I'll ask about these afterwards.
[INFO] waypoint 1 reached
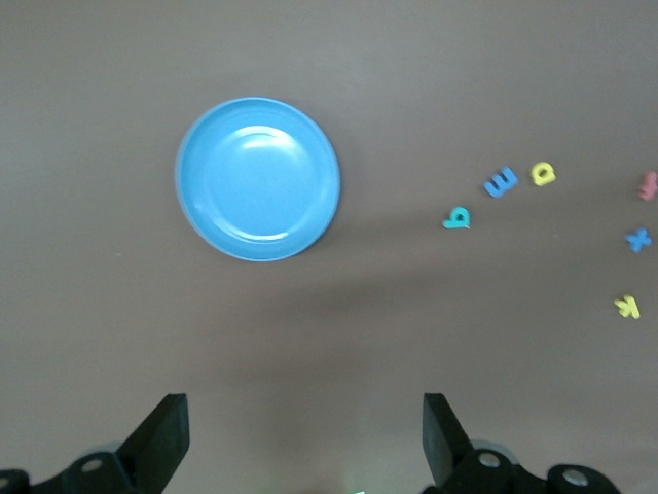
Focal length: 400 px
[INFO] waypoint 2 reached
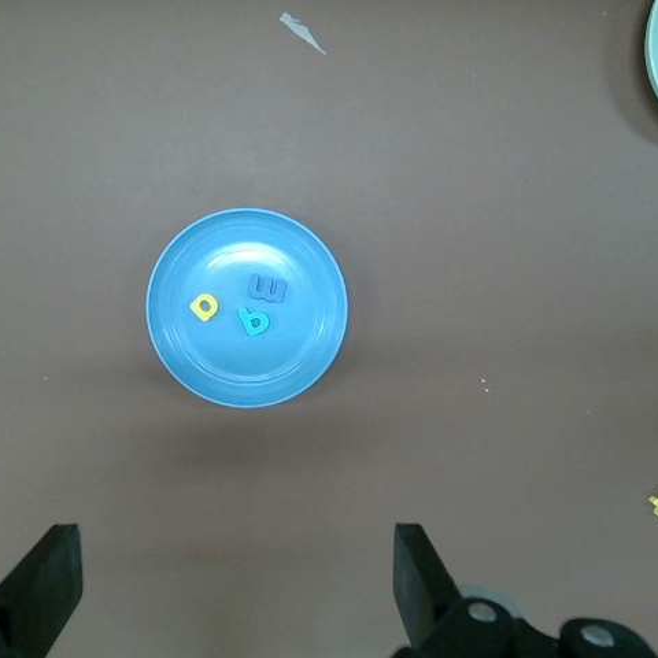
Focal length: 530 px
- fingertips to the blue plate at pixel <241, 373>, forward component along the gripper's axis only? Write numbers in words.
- Thirty-eight centimetres.
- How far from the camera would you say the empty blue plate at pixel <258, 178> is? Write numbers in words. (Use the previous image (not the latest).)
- Fifty centimetres.
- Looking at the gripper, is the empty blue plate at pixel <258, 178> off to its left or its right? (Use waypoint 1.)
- Left.
